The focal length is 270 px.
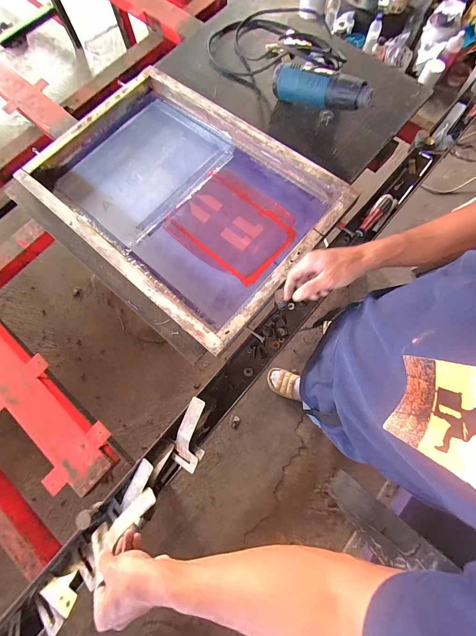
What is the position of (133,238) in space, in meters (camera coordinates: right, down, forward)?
(-0.232, -0.176, 0.612)

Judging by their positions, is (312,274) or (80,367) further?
(80,367)

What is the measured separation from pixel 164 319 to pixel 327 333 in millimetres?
332

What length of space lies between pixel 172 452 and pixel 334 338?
352 mm

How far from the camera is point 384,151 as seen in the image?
695mm

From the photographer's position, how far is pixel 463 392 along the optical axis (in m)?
0.20

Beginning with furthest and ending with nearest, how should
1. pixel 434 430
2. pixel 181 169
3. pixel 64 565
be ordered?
pixel 181 169
pixel 64 565
pixel 434 430

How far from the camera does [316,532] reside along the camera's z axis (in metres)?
1.11

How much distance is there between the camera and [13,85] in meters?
0.76

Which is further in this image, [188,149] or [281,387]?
[281,387]

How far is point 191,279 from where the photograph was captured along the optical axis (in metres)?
0.58

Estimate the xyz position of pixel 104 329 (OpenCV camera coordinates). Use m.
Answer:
(-0.653, 0.059, 1.350)

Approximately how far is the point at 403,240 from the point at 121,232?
55.1 cm

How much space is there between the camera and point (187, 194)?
2.095 feet

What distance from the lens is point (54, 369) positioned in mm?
1298

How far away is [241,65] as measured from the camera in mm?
706

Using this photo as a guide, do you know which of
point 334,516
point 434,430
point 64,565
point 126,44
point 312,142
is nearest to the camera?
point 434,430

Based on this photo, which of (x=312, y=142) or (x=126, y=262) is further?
(x=312, y=142)

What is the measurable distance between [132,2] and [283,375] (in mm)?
1370

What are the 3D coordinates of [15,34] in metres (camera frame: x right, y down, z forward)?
(-1.341, -1.705, 1.658)

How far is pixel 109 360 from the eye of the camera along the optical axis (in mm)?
1324

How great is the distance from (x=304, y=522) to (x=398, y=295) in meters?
1.16

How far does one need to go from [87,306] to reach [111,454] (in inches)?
40.37
